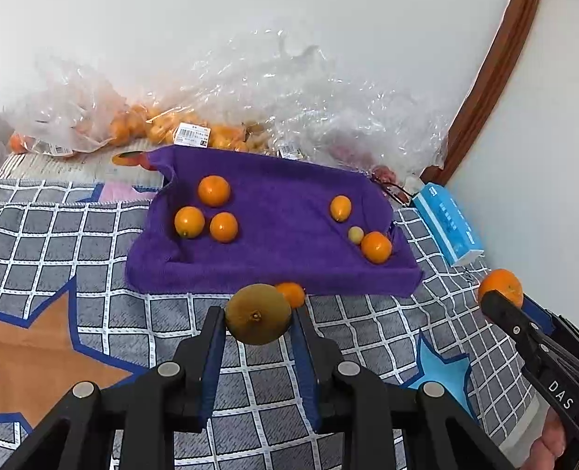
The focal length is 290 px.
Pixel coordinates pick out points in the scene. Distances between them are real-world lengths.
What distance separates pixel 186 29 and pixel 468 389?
68.3 centimetres

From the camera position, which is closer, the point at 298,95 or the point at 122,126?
the point at 122,126

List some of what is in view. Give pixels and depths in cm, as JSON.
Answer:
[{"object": "small oval orange fruit", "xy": [339, 208], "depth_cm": 40.9}, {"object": "purple towel", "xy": [280, 254], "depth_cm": 33.9}, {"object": "small yellow fruit", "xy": [355, 235], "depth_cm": 39.0}, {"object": "yellow-brown kiwi-like fruit", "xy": [257, 313], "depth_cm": 11.1}, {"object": "checked cloth", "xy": [29, 245], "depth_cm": 21.7}]

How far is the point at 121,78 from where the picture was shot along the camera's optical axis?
1.245 feet

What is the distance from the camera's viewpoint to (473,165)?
0.640m

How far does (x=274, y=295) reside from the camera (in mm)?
116

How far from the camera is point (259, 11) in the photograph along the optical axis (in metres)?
0.369

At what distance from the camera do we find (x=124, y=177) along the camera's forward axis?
0.336 meters

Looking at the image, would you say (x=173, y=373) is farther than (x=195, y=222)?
No

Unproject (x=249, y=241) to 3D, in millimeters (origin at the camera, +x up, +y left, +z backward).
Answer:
(-8, 47, -336)

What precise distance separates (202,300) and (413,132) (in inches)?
21.17

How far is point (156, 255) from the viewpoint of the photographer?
0.770 ft

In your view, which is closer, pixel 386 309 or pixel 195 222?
pixel 195 222

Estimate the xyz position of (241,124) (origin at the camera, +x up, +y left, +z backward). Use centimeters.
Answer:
(18.3, 7.7, -44.6)

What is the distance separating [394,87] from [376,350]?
0.531m

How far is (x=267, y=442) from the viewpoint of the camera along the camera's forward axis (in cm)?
18.8

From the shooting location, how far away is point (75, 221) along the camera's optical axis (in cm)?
26.0

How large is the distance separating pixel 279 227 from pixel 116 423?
1.053 ft
